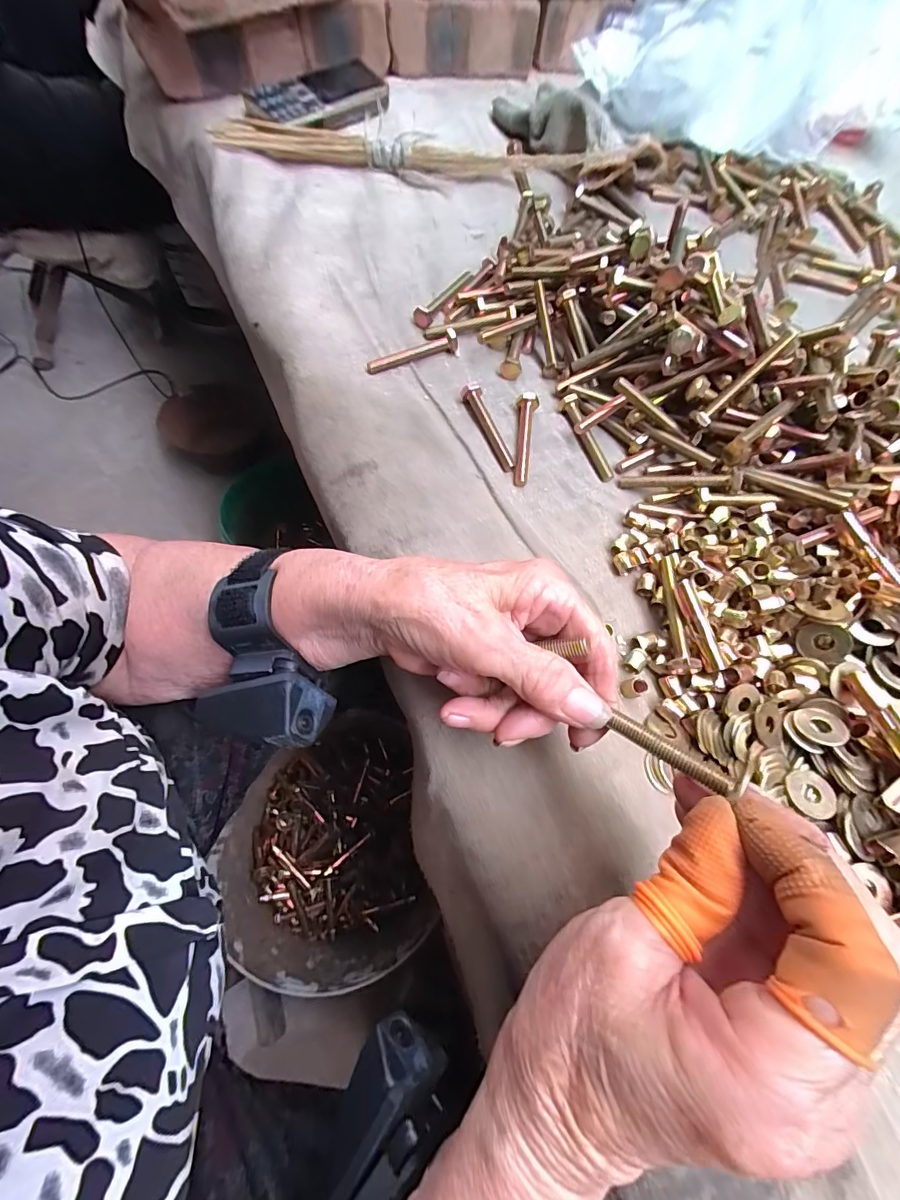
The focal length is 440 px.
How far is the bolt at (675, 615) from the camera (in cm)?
23.7
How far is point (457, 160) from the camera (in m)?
0.374
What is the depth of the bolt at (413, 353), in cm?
30.5
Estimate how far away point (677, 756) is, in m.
0.152
